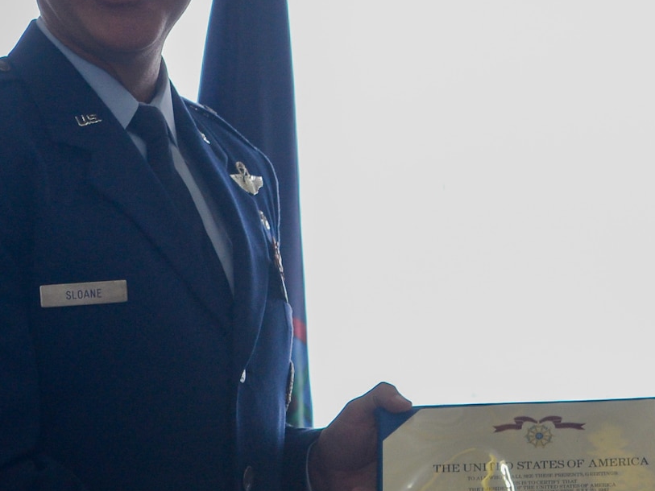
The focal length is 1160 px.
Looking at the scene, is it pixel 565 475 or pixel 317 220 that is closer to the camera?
pixel 565 475

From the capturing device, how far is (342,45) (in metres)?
3.43

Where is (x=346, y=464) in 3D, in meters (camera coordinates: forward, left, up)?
(2.01, -0.04, -0.37)

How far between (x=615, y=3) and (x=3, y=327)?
7.31 feet

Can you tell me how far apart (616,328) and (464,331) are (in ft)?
1.41

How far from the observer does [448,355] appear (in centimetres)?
328

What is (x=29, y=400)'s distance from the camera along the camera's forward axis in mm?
1617

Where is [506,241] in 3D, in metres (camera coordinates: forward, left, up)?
(3.28, -0.51, 0.01)

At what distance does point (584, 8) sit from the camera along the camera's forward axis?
329cm

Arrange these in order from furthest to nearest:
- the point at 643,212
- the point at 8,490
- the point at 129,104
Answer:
the point at 643,212
the point at 129,104
the point at 8,490

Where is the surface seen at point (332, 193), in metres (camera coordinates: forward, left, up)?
(3.41, -0.02, 0.15)

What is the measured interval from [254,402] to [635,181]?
1.77 meters

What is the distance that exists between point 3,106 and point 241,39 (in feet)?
4.68

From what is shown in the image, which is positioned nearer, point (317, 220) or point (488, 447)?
point (488, 447)

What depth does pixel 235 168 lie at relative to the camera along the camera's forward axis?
82.1 inches

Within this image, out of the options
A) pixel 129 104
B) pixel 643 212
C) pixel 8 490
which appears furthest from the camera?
pixel 643 212

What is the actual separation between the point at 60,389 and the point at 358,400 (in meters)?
0.55

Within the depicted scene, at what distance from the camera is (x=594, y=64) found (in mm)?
3261

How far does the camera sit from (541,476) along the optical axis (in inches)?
69.8

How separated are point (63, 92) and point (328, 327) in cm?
166

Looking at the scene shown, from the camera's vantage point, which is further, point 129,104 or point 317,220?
point 317,220

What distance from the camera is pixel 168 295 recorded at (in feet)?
5.62

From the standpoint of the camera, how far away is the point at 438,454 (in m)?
1.82
